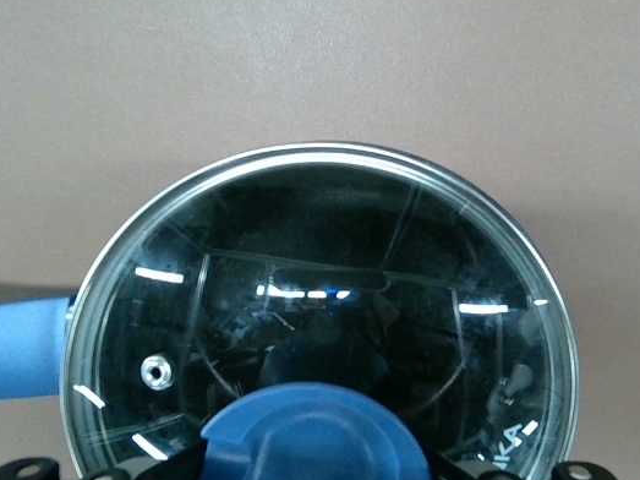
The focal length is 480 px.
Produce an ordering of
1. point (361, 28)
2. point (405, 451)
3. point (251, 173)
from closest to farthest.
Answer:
1. point (405, 451)
2. point (251, 173)
3. point (361, 28)

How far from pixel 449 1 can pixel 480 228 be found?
118mm

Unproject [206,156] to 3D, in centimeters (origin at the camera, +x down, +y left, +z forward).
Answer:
(-4.1, 5.5, 23.5)

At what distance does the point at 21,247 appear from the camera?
24.9cm

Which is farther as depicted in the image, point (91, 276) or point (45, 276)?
point (45, 276)

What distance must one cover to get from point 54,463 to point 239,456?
40 mm

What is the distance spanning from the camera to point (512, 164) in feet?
0.75

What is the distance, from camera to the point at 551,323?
16.3 centimetres

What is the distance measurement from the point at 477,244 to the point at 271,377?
84 mm

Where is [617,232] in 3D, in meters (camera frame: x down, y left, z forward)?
(-0.004, -0.154, 0.235)

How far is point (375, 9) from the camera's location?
0.22 m

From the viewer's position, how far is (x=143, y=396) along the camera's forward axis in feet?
0.54

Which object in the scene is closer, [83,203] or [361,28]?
[361,28]

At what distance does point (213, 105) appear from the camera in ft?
0.75

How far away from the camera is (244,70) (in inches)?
8.87

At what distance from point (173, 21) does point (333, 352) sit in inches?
6.63

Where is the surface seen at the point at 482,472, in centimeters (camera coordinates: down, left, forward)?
(5.4, -3.8, 10.8)

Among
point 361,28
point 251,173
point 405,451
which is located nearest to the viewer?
point 405,451

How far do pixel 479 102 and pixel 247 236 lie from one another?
0.446 ft

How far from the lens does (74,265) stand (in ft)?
0.82

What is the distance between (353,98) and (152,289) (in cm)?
12.8

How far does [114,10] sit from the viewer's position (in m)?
0.22

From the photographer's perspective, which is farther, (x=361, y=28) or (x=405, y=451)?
(x=361, y=28)
